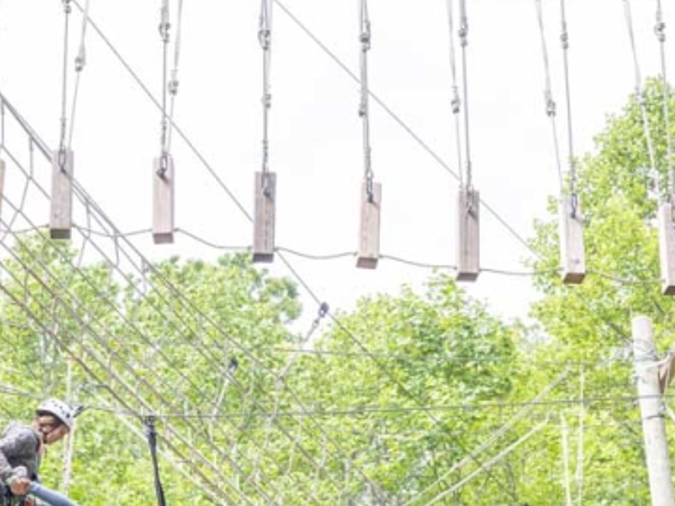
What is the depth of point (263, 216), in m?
6.309
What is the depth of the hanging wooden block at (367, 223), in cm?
640.6
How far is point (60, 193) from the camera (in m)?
6.188
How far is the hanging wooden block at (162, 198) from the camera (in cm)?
628.1
